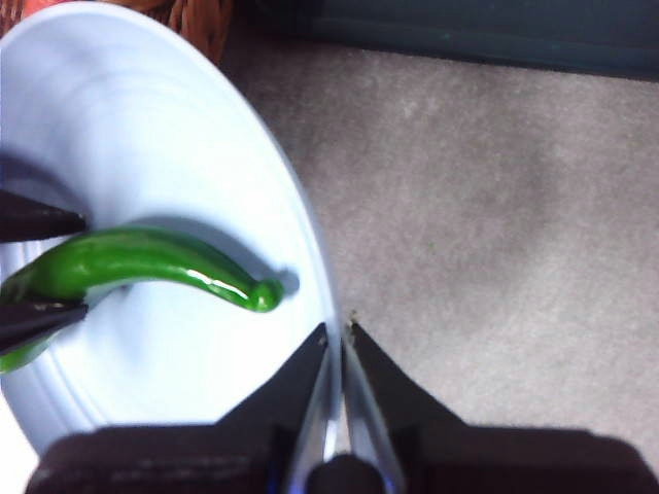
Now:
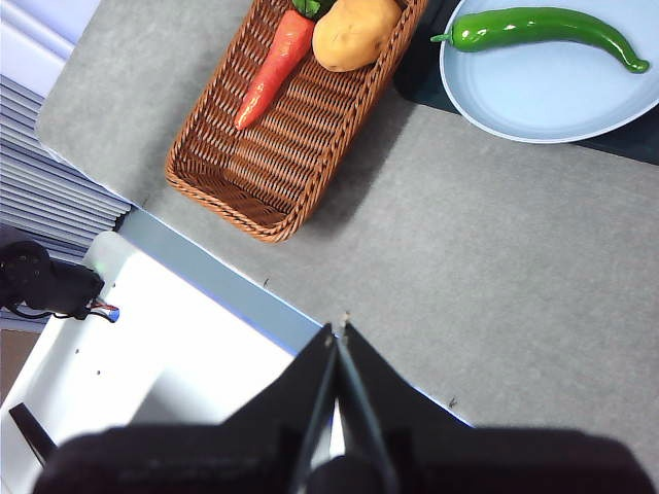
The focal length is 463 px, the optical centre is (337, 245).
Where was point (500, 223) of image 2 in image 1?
[464, 240]
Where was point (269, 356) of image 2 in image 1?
hidden
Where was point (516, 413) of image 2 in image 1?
out of view
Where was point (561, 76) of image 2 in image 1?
out of view
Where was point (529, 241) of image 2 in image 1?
[517, 267]
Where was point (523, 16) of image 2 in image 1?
out of view
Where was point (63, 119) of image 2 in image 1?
out of view
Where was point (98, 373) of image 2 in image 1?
out of view
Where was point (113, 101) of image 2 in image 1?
out of view
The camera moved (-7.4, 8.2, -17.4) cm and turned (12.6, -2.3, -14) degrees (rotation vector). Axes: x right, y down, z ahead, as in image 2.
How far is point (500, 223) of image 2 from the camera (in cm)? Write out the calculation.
In image 1: (464, 240)
Lens distortion: small
Corrected for the turn = (464, 240) rotated by (-12.6, 2.3, 14) degrees = (473, 378)
Disparity in y = 378 − 223 = 155 px
Pixels from centre = 378 − 245 = 133 px
Depth = (focal length × move down − pixels from centre × move ahead) / disparity = (463 × 8.2 − 133 × (-17.4)) / 155 = (3796.6 − (-2314.2)) / 155 = 6110.8 / 155 = 39.4 cm
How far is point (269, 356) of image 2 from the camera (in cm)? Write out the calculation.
In image 1: hidden, so can't triangulate
Depth ≈ 45.8 cm
